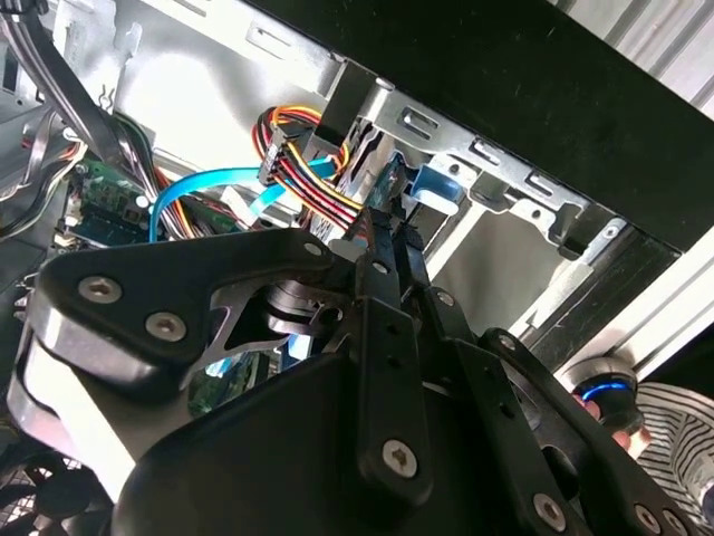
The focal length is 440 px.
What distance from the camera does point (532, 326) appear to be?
174 millimetres

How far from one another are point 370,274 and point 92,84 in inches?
7.68

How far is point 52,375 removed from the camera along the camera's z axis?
2.74 inches

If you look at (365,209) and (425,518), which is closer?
(425,518)

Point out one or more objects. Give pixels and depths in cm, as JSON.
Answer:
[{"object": "blue bracket", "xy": [430, 185], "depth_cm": 14.9}]

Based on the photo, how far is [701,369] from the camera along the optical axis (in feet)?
2.15

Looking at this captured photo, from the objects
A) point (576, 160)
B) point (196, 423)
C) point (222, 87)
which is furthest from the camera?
point (222, 87)

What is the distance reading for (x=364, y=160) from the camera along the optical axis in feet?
0.62

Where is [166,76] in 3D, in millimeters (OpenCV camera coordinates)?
(-119, -120, 277)

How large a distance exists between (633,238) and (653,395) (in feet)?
2.26

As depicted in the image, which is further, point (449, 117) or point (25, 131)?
point (25, 131)

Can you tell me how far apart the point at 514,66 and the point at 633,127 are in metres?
0.04

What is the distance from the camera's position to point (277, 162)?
0.490ft

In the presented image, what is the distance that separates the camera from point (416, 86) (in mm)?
119

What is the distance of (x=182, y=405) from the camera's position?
0.234ft

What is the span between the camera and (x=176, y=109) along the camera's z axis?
289mm

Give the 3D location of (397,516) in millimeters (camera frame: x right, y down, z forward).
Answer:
(6, 34, 60)

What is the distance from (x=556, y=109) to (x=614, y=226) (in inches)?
2.05
